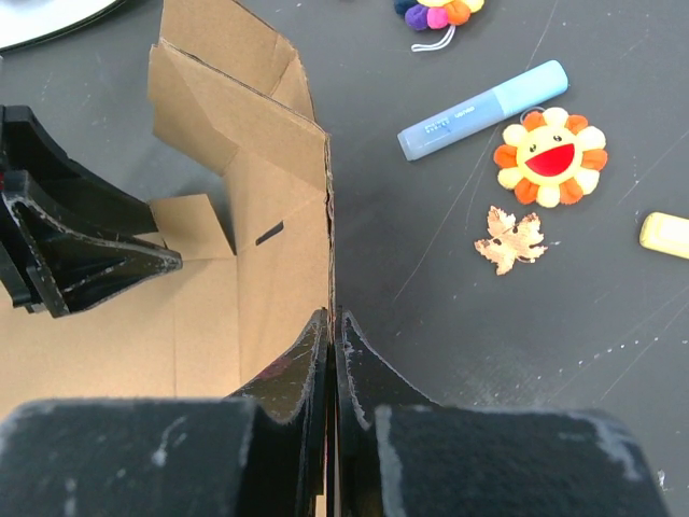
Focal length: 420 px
[request] What's the range from the camera to the point at (651, 159)? I need it in centimetres. Format: JSON
[reply] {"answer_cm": 27.9}
[request] From where this photo was taken, how far away is the point at (672, 43)? I need it in centimetres. Format: JSON
[reply] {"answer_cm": 28.3}
[request] How far off is the point at (357, 51) from whoever took this picture? I need it in centimetres. Format: JSON
[reply] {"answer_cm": 33.1}
[request] Depth reading at the point at (660, 352)? I need it in centimetres. Format: JSON
[reply] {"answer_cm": 26.7}
[request] What's the z-distance of the point at (406, 130) from the camera? I need it in centimetres. Format: JSON
[reply] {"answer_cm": 30.5}
[request] Find the distance between the point at (251, 363) and the camera. I need it in centimetres. Format: JSON
[reply] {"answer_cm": 30.4}
[request] The point at (660, 352) to the point at (251, 363), how far? I need it in centimetres. Format: JSON
[reply] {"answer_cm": 27.3}
